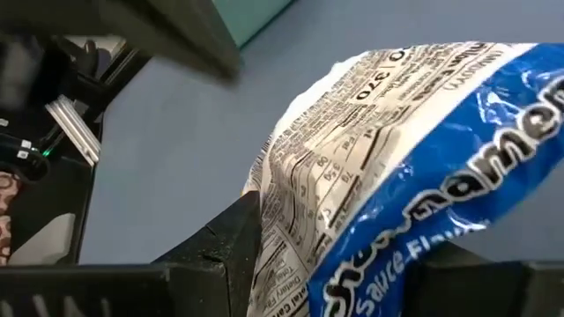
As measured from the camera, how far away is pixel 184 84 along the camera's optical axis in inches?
12.31

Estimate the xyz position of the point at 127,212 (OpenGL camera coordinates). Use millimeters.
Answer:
(-150, -55, -285)

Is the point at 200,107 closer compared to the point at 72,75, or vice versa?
the point at 200,107

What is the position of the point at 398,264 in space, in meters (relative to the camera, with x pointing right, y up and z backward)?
(0.025, -0.023, -0.061)

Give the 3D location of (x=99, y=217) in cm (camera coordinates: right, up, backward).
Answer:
(-20.2, -6.7, -32.3)

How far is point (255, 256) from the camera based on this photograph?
8.7 centimetres

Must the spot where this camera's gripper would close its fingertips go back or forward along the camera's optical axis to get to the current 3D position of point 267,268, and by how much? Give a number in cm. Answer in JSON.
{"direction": "back", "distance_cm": 2.3}

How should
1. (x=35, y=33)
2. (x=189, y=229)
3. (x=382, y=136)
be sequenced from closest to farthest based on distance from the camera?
(x=382, y=136)
(x=35, y=33)
(x=189, y=229)

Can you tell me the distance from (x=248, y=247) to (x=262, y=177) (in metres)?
0.038

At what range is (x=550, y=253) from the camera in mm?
95

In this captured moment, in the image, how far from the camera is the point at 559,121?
5.3cm

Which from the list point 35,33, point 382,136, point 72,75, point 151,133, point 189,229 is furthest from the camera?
point 72,75

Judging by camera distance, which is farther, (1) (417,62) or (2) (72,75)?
(2) (72,75)

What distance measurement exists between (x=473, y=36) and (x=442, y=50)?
87 millimetres

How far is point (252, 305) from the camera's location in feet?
0.285

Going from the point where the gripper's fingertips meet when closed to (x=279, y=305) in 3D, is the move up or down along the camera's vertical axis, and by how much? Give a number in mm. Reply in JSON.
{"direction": "down", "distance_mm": 21}

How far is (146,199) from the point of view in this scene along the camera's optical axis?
27.0 cm

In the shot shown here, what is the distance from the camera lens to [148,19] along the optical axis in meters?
0.103

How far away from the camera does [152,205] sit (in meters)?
0.260

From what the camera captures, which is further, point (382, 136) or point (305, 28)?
point (305, 28)

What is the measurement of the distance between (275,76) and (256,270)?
0.533ft

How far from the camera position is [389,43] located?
16.7 cm

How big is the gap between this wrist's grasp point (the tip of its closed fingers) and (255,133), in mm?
111

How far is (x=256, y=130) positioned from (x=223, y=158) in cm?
3.6

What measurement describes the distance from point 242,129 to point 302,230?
0.154 m

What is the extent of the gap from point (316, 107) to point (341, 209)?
0.043 m

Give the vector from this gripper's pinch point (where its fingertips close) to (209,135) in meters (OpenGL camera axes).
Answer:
(-0.070, 0.037, -0.137)
